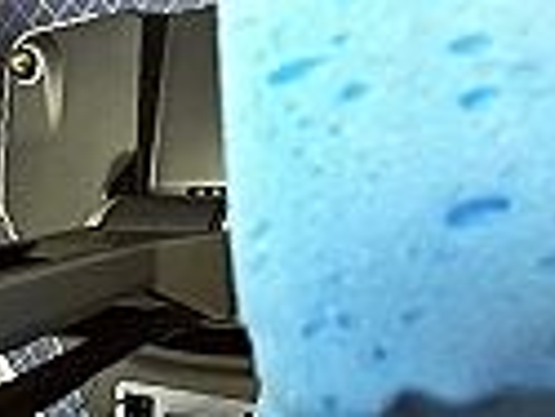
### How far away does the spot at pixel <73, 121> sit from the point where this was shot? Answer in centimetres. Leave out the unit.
50.8

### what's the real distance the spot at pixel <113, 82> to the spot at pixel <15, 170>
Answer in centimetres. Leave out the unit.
19.0

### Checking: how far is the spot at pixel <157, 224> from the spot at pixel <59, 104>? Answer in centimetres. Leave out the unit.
28.0

